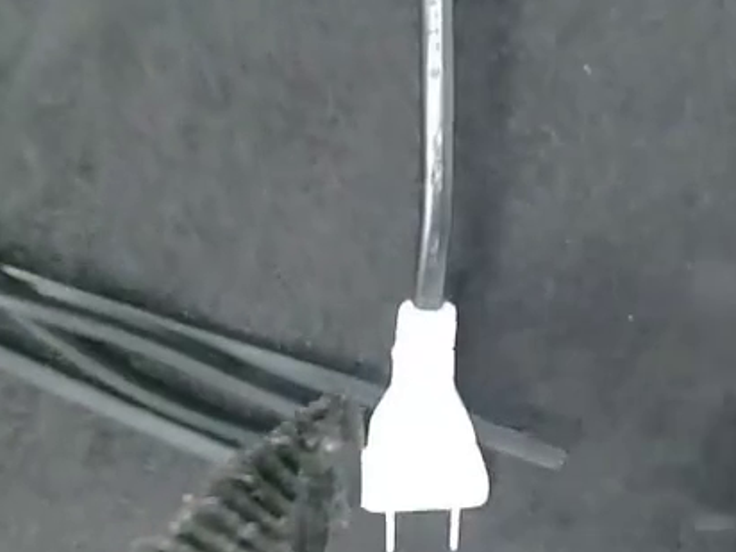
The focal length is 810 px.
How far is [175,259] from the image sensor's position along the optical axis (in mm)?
149

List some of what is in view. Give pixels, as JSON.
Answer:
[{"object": "white two-prong plug", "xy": [424, 431]}]

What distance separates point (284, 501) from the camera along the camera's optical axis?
0.102m

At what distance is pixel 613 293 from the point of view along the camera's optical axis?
0.152 m

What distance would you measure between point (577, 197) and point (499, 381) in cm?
3.9

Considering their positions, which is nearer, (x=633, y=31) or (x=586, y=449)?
(x=633, y=31)

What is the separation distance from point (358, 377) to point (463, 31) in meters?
0.066

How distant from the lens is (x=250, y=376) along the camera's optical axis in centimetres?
15.5

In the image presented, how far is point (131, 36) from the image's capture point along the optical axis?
13.7 centimetres

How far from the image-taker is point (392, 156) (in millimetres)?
143

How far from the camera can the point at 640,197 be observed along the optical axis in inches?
5.75

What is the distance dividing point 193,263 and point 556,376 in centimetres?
7.2

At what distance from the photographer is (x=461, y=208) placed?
146 millimetres

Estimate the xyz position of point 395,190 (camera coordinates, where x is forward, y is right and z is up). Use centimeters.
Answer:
(14.5, 0.5, 1.5)

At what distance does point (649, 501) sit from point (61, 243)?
12.6cm

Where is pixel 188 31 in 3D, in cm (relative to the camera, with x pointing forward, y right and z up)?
(13.7, -2.9, 4.0)
